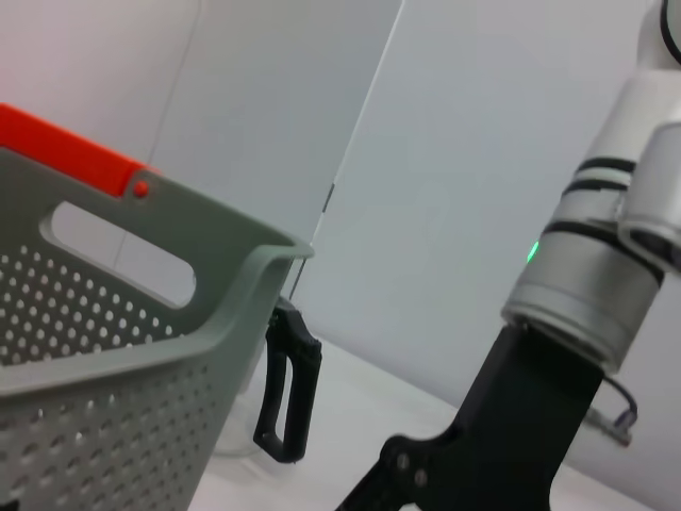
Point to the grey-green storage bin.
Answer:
[117,341]

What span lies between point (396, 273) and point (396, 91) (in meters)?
0.237

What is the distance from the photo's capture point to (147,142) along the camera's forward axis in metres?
0.617

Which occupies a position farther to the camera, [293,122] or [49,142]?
[293,122]

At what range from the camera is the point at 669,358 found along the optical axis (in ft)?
2.459

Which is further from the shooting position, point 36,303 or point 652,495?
point 652,495

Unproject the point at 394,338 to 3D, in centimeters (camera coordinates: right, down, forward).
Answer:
(8.0, 10.4, 85.6)

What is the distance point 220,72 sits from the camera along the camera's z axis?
648mm

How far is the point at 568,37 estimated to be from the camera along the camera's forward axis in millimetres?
775

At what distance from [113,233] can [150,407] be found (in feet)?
1.184

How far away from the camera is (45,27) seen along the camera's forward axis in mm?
491

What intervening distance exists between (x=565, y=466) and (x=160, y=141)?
1.909 ft

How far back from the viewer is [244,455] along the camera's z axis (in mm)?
489

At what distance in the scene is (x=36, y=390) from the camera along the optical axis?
0.161 meters

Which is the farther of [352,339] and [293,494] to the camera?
[352,339]

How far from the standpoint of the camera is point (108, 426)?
0.207 meters

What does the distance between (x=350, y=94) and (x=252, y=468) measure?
542mm

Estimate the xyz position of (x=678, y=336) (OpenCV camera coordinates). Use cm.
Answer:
(39.2, 8.8, 74.6)
